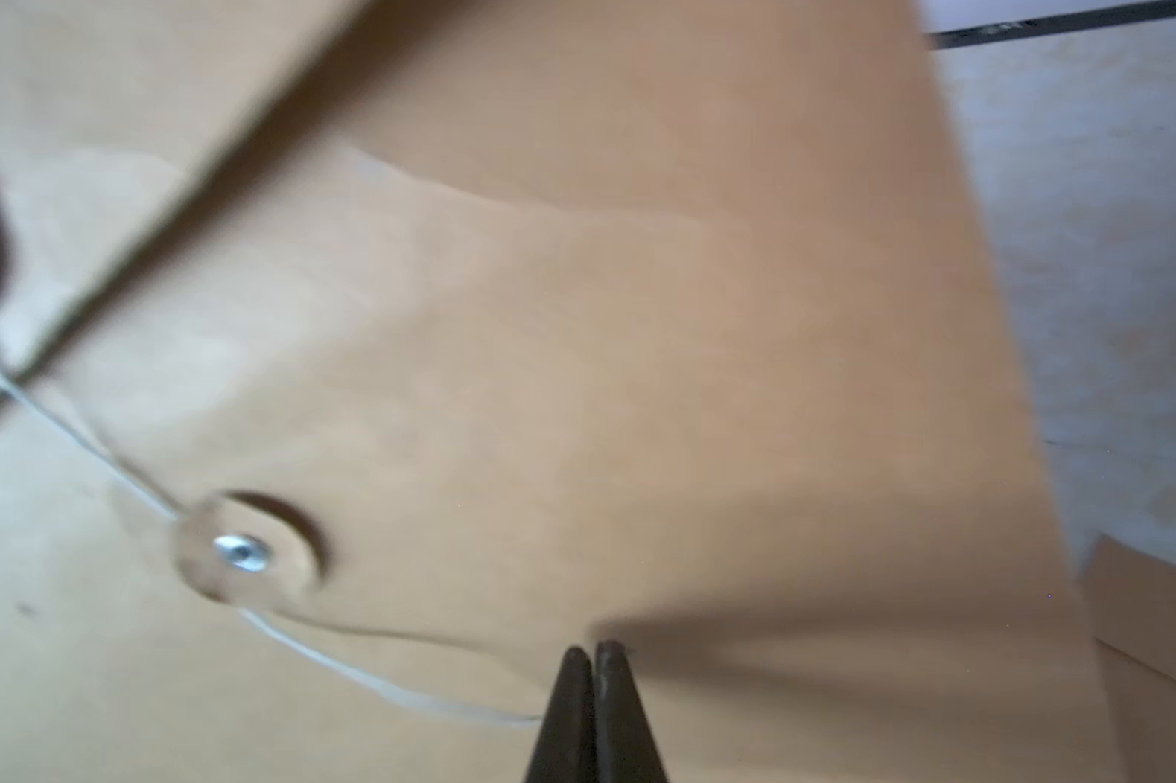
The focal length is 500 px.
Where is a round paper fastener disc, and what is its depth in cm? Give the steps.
Position in the image: (246, 560)
Endpoints: (174, 541), (319, 562)
Apparent size = √((319 - 174)² + (562 - 541)²) = 147 px
Physical size ≈ 2.7 cm
Distance = focal length × physical size / apparent size = 500 × 2.7 / 147 = 9.2 cm
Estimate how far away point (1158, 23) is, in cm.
32.5
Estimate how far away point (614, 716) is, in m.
0.07
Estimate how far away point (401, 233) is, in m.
0.06
